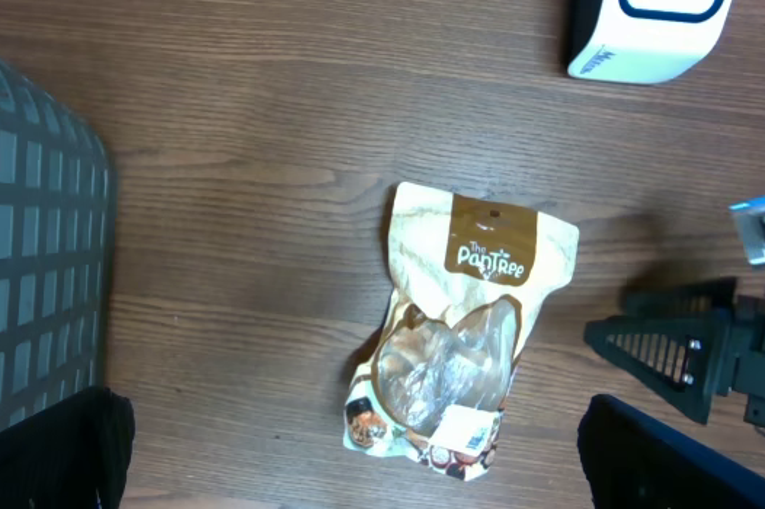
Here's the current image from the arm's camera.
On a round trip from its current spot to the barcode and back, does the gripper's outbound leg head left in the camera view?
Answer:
no
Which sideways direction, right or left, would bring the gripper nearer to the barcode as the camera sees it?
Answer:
right
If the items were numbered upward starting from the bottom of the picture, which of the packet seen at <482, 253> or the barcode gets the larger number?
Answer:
the packet
